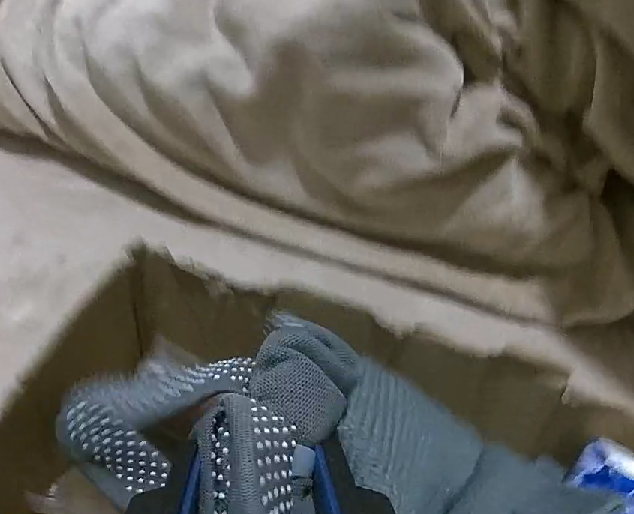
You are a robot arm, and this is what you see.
Which lies at a shorter distance from the camera: the spot at (104,170) or the spot at (632,147)? The spot at (632,147), I think.
I'd like the distance from the camera to the spot at (8,7). In cm, please. Estimated at 35.0 cm.
Range to the spot at (299,205)? In cm, please. Looks like 29.1 cm.
The spot at (120,273) and the spot at (560,160): which is further from the camera? The spot at (560,160) is more distant.
Depth reading at the spot at (104,477)? In cm, please. It's 10.6 cm away.
The spot at (104,170) is how far from the spot at (104,477)? In cm, please. ~29.7 cm
Calculate the distance from the spot at (120,273) to the spot at (632,147). In cm, please. ~28.0 cm
